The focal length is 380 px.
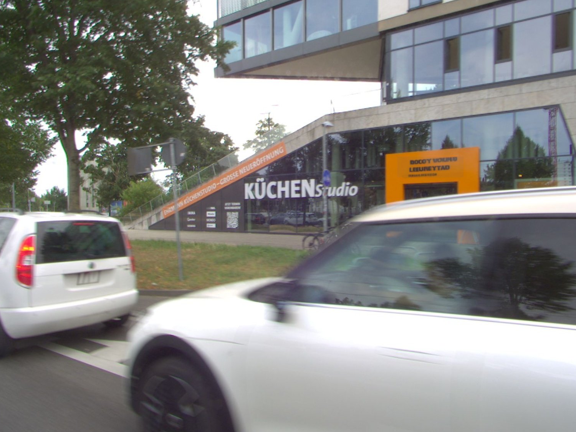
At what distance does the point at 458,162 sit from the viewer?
54.1 feet

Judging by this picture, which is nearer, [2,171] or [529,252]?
[529,252]

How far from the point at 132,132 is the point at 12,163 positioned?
7775 mm

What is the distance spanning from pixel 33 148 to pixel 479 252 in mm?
17954

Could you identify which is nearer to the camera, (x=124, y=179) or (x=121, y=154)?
(x=124, y=179)

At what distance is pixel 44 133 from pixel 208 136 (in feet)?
35.8

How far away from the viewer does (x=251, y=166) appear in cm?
2333

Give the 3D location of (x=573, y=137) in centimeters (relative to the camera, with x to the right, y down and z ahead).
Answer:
(1109, -294, 1471)

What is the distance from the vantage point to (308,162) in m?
35.0

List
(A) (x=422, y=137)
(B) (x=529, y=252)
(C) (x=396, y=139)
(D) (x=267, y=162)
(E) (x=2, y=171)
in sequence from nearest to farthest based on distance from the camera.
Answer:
(B) (x=529, y=252), (E) (x=2, y=171), (D) (x=267, y=162), (C) (x=396, y=139), (A) (x=422, y=137)

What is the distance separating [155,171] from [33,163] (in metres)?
10.9

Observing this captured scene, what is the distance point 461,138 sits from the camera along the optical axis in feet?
55.1

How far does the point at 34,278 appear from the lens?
4.17m

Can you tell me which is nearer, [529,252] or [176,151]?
[529,252]

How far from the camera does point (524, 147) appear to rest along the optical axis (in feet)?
120

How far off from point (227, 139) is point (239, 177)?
11145mm

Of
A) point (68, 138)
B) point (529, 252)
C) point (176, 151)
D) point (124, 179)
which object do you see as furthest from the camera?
point (124, 179)

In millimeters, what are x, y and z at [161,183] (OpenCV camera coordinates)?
(-20635, -5053, 61417)

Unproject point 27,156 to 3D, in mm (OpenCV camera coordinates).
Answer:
(-11349, -2514, 16365)

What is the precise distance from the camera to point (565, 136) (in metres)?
14.9

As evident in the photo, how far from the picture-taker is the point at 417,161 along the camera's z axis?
1739 centimetres

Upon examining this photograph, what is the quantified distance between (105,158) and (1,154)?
59.9m

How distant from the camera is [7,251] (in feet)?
13.7
